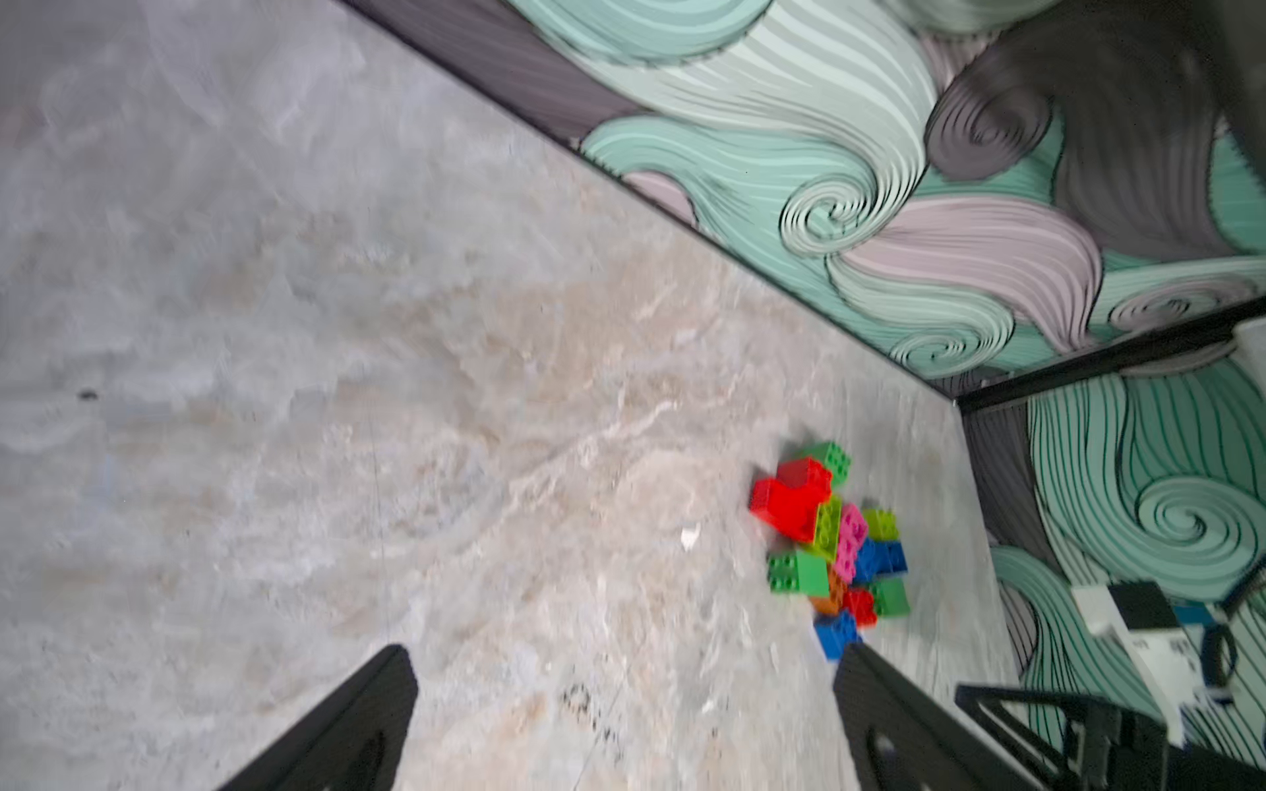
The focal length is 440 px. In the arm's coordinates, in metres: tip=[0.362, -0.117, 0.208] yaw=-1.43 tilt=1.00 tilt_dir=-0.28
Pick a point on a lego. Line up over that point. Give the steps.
Lego: pixel (798, 572)
Spot straight below the gripper: (438, 626)
Error right in the image ≈ 0.283 m
Error up in the image ≈ 0.034 m
Image right, in the arm's axes = (cos(yaw), sin(yaw)) = (cos(-1.43), sin(-1.43)) = (0.140, -0.990)
Image up, in the arm's axes = (-sin(yaw), cos(yaw)) = (0.990, 0.140)
Move = error right × image right + error up × image up = 0.283 × (0.140, -0.990) + 0.034 × (0.990, 0.140) = (0.073, -0.275) m
Goal = tip + move = (0.362, -0.117) + (0.073, -0.275) = (0.435, -0.392) m
Distance to move = √(0.073² + (-0.275)²) = 0.285 m
Lined up before moving (within 0.02 m)? 0.285 ≥ 0.02, so no
